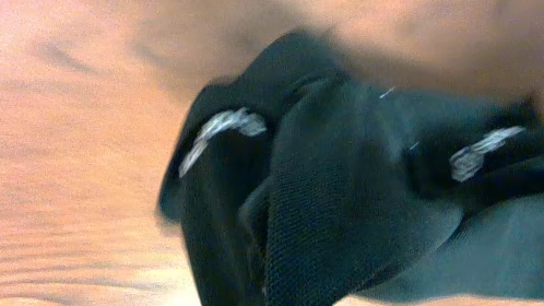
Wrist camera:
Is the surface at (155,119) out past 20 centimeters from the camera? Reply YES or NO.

YES

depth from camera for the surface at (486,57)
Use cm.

That's 43.7 centimeters.

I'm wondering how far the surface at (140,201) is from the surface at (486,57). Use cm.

It comes to 44.4 centimeters.

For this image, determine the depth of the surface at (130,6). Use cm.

39.6 centimeters, roughly.

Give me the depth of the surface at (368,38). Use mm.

Looks like 422 millimeters.

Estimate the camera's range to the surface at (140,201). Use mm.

The camera is 360 millimeters from the surface at (140,201).

